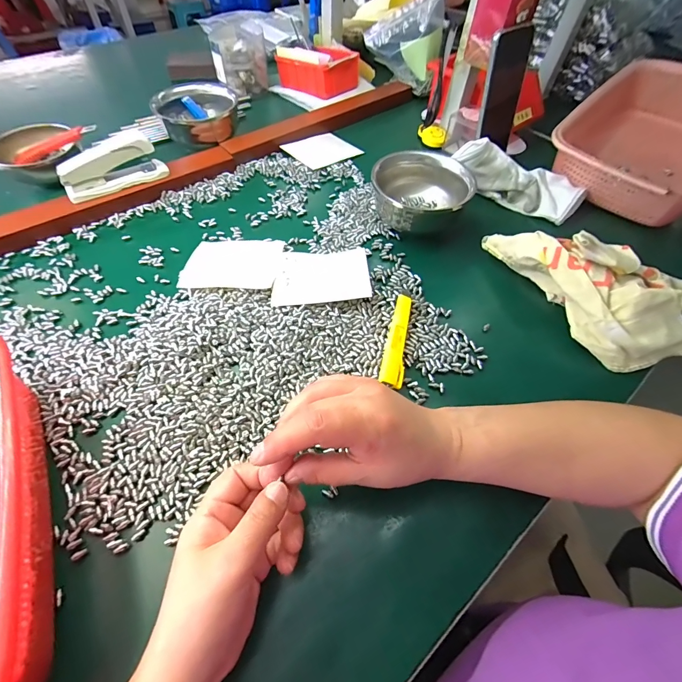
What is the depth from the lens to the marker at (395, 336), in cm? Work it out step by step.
Edge pixels: (407, 296), (389, 386)
True size parallel to the image plane ~ 9.6 cm
Size in pixels = sqrt((407 - 389)**2 + (386 - 296)**2) = 92 px
Focal length ~ 340 px
Depth = focal length * true size / size in pixels = 340 * 9.6 / 92 = 35.5 cm
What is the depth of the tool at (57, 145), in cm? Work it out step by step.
Edge pixels: (13, 162), (96, 127)
True size parallel to the image plane ~ 12.7 cm
Size in pixels = sqrt((96 - 13)**2 + (162 - 127)**2) = 90 px
Depth = focal length * true size / size in pixels = 340 * 12.7 / 90 = 48.0 cm
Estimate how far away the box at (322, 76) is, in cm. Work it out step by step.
Edge pixels: (277, 73), (359, 73)
True size parallel to the image plane ~ 15.7 cm
Size in pixels = 359 - 277 = 82 px
Depth = focal length * true size / size in pixels = 340 * 15.7 / 82 = 65.1 cm
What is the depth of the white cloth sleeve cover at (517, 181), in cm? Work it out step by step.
Edge pixels: (455, 153), (575, 211)
True size parallel to the image plane ~ 19.3 cm
Size in pixels = sqrt((575 - 455)**2 + (211 - 153)**2) = 133 px
Depth = focal length * true size / size in pixels = 340 * 19.3 / 133 = 49.3 cm
